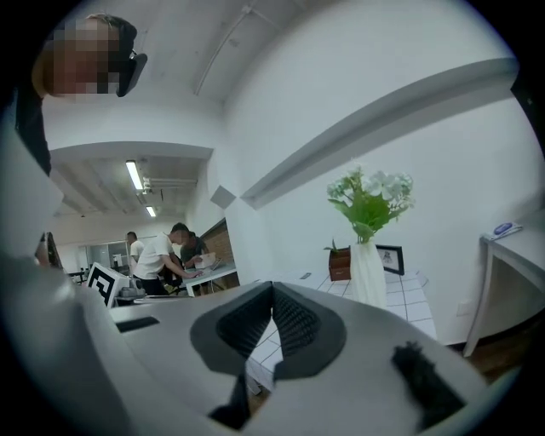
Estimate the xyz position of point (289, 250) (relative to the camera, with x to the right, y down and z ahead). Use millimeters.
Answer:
(120, 264, 1018)

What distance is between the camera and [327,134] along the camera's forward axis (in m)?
0.591

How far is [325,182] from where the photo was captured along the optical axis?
73.9 centimetres

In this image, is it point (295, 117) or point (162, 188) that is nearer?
point (295, 117)

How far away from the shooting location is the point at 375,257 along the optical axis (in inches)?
7.93

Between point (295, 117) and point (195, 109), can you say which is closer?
point (295, 117)

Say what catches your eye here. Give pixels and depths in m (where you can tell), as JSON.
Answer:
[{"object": "small box", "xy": [341, 264], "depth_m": 0.520}, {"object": "vase", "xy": [369, 272], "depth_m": 0.197}, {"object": "flowers", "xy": [370, 200]}]

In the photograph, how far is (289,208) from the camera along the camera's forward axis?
0.971m

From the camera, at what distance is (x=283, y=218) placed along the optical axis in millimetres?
1028

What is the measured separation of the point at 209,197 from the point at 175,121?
1.013m

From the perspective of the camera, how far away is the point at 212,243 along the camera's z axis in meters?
2.701

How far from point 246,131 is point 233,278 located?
6.865 ft

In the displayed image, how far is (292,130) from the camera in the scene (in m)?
0.687

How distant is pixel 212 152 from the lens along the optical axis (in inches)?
51.77

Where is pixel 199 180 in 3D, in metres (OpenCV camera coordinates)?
(-1.770, -0.876, 2.704)

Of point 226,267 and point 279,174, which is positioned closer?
point 279,174

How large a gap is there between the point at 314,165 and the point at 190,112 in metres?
1.687

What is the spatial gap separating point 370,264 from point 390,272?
14.35 inches
